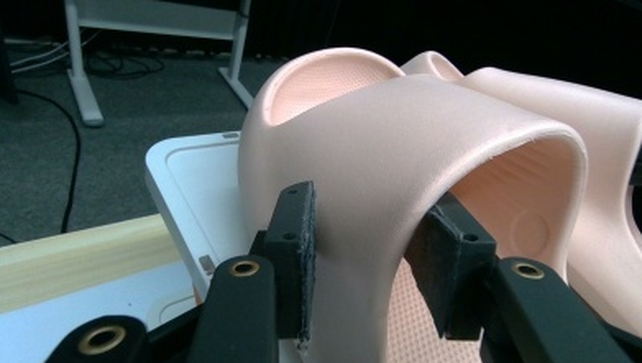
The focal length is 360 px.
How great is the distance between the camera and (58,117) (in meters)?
1.44

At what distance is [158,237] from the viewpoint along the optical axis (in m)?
0.38

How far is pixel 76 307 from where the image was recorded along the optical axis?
28.2 centimetres

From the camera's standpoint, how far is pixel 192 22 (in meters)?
1.80

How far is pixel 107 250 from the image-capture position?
34.7 centimetres

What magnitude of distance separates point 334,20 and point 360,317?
61.56 inches

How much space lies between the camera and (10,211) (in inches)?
42.85

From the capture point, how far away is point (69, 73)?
1628 millimetres

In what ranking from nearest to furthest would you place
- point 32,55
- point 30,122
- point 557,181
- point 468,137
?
point 468,137 → point 557,181 → point 30,122 → point 32,55

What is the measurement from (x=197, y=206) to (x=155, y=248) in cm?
22.4

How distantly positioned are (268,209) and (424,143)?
7.2 centimetres

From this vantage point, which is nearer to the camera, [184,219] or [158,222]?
[184,219]

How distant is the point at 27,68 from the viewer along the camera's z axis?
1.60 m

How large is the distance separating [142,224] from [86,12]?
1590mm

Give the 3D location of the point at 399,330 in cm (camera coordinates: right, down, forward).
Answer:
(2.8, 5.3, 12.4)

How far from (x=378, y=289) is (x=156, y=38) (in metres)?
2.33

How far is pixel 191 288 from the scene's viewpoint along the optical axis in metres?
0.32

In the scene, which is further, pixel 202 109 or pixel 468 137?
pixel 202 109

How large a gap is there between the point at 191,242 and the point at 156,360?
0.10 m

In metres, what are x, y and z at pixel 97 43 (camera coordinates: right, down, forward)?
(-1.151, -0.712, 1.873)

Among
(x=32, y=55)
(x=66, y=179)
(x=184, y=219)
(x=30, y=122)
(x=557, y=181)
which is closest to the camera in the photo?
(x=557, y=181)

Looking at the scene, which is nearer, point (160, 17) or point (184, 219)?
point (184, 219)

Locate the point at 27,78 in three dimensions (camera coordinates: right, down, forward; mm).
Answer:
(-1263, -445, 1569)
